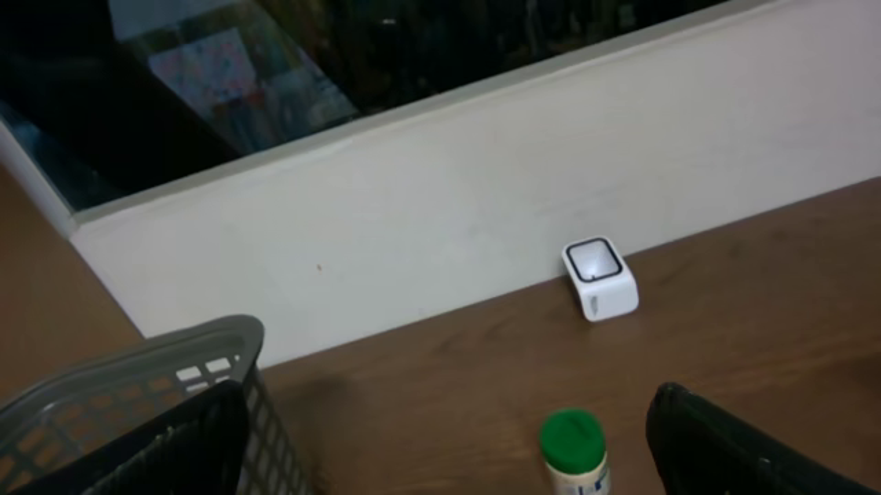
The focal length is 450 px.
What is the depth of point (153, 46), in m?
0.639
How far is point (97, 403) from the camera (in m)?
0.479
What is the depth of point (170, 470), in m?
0.071
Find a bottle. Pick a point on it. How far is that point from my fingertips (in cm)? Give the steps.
Where the fingertips would meet: at (439, 405), depth ~ 9.5 cm
Bottle: at (570, 437), depth ~ 45.6 cm
Ahead = object depth - fingertip depth = 45.6 - 9.5 = 36.1 cm
Right of the fingertips ~ 13.1 cm
Down from the fingertips ~ 16.2 cm
Total distance = sqrt(ahead**2 + right**2 + down**2) = sqrt(36.1**2 + 13.1**2 + 16.2**2) = 41.7 cm
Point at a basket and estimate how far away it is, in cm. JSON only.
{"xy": [90, 404], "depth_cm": 47.8}
